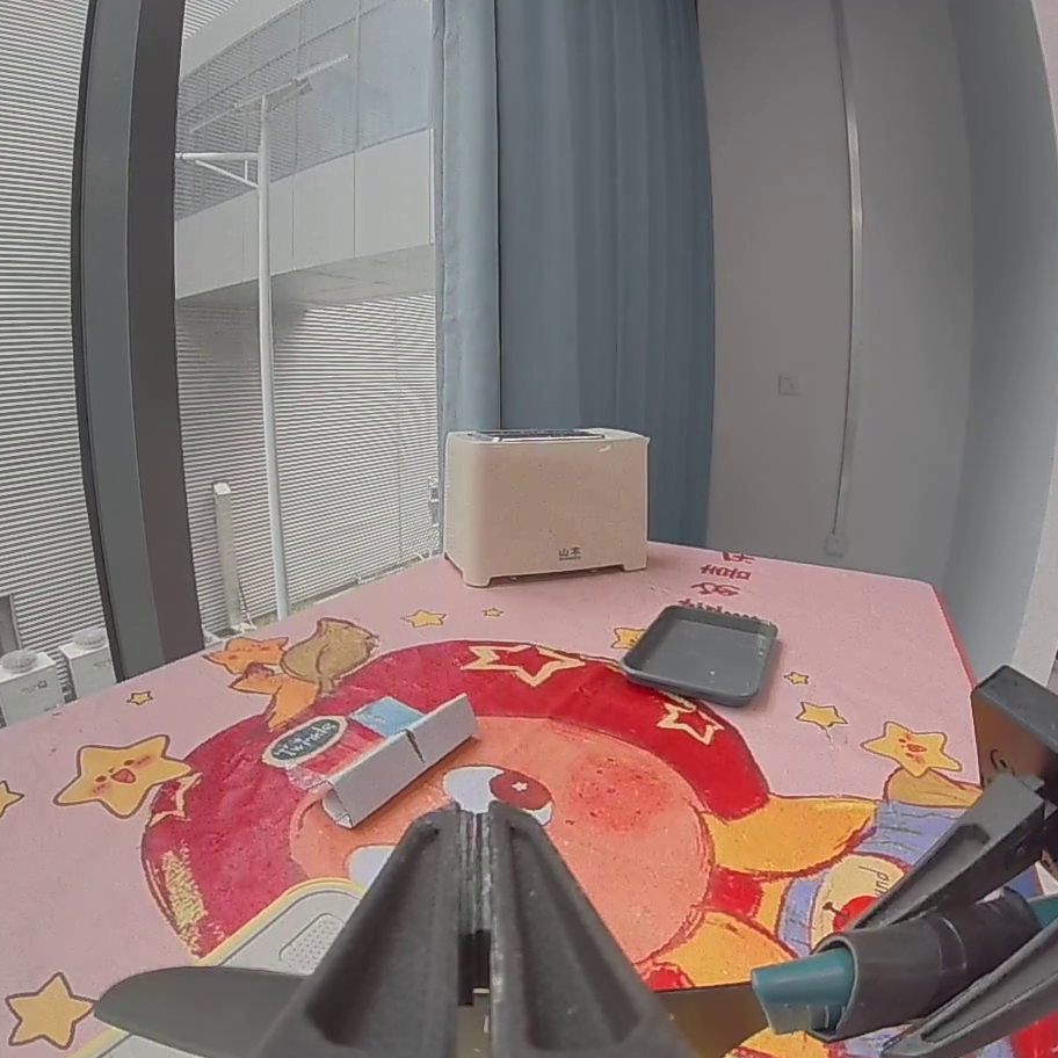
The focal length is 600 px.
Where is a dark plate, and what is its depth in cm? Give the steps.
Position in the image: (714, 656)
Edges: (640, 638), (768, 668)
Span in pixels = √((768 − 640)² + (668 − 638)²) = 131 px
Actual span ≈ 11.0 cm
Depth = focal length × actual span ÷ span in pixels = 600 × 11.0 ÷ 131 = 50.4 cm
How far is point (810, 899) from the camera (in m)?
0.226
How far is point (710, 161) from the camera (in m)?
2.380
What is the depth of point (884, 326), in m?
2.151
